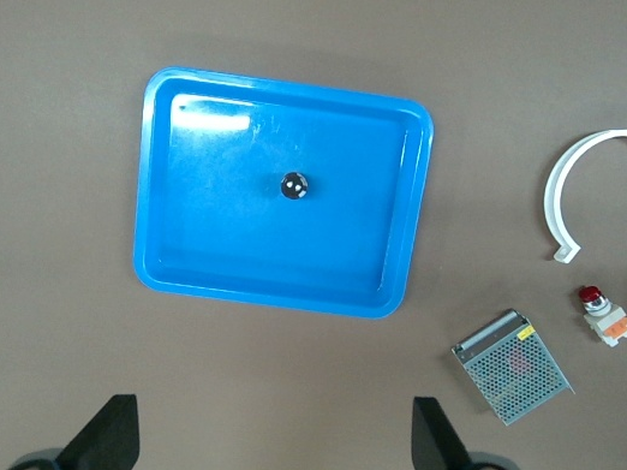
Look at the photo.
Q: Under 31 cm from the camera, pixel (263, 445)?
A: no
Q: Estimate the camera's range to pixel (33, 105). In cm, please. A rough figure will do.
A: 55 cm
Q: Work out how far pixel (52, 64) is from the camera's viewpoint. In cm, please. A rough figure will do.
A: 54 cm
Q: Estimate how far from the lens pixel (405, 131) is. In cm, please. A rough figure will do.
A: 57 cm
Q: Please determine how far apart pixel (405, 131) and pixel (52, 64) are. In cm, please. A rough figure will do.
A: 43 cm
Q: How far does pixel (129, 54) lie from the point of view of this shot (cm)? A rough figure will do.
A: 54 cm
